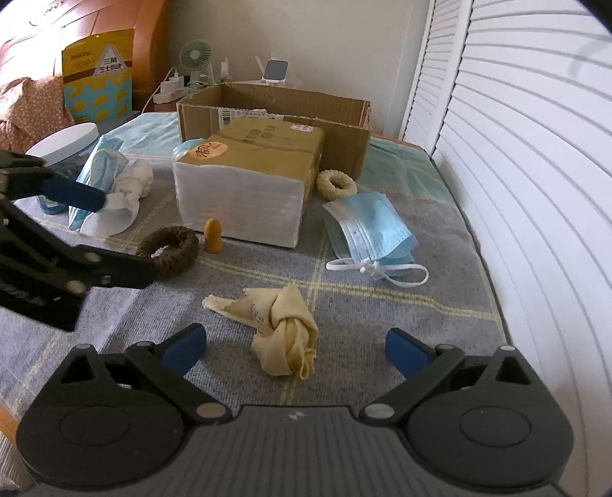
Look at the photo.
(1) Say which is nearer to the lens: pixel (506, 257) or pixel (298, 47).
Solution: pixel (506, 257)
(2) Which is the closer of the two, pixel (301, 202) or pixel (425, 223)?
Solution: pixel (301, 202)
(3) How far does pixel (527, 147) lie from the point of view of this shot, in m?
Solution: 0.179 m
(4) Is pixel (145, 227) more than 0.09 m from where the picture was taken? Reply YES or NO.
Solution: YES
